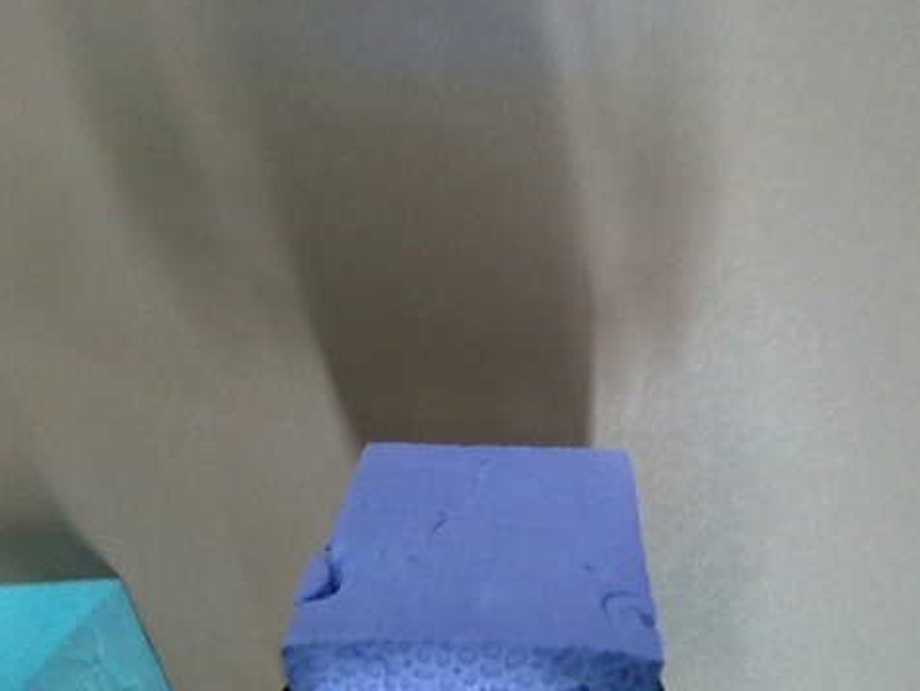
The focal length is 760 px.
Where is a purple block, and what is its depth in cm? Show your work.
Location: (473, 643)
Opposite edges: (284, 653), (660, 653)
Size in the image = 660 − 284 = 376 px
True size ≈ 5.9 cm
Distance = focal length × true size ÷ size in the image = 760 × 5.9 ÷ 376 = 11.9 cm
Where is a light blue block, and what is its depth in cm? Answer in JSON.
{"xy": [10, 666], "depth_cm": 20.8}
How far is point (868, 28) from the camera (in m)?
0.162
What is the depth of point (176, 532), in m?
0.232
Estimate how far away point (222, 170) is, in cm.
18.5
